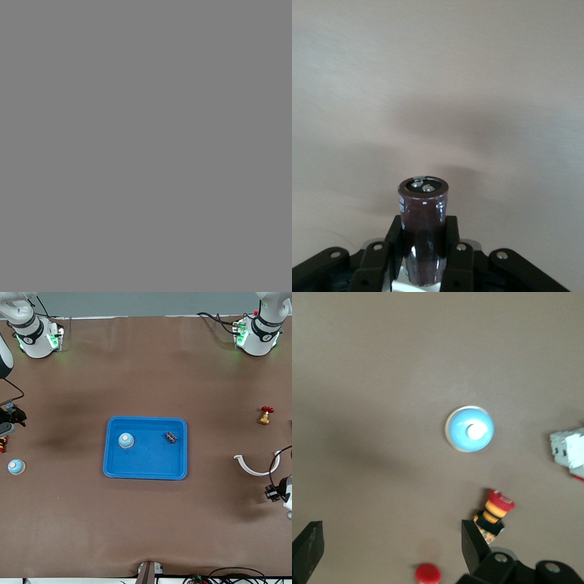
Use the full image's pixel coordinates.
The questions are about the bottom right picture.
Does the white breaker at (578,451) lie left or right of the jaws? right
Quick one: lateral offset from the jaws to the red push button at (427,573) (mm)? 42 millimetres to the right
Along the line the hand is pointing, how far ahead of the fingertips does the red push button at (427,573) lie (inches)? 6.3 inches
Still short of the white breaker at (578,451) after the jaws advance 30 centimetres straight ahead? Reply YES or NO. NO
